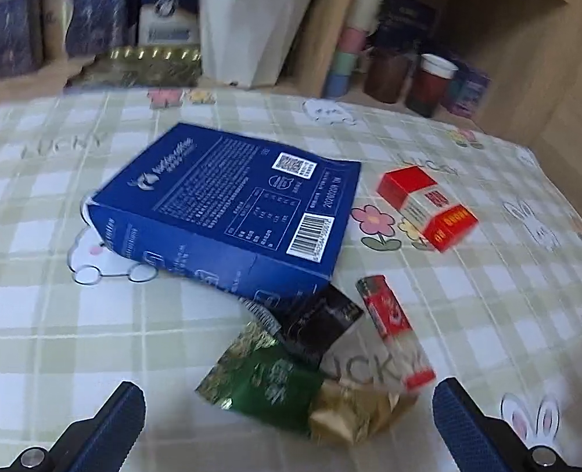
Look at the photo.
The surface at x=181, y=151 has a depth from the camera of 9.5 in.
The photo places the surface at x=183, y=451 at a depth of 5.7 in.
Of the surface at x=347, y=193 and the surface at x=284, y=50, the shallower in depth is the surface at x=347, y=193.
